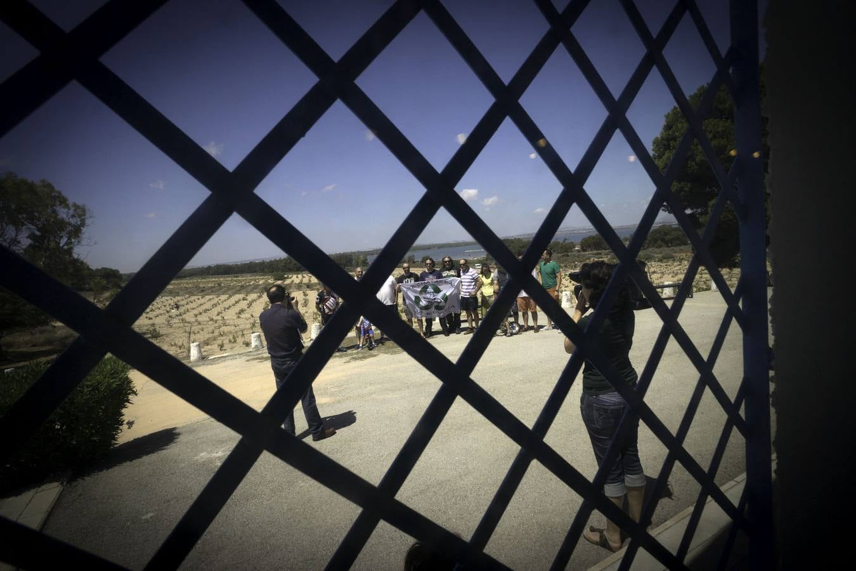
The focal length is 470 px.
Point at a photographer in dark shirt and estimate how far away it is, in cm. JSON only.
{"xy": [609, 400], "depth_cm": 283.4}
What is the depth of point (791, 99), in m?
2.19
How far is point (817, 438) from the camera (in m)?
2.19
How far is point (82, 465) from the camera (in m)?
4.07
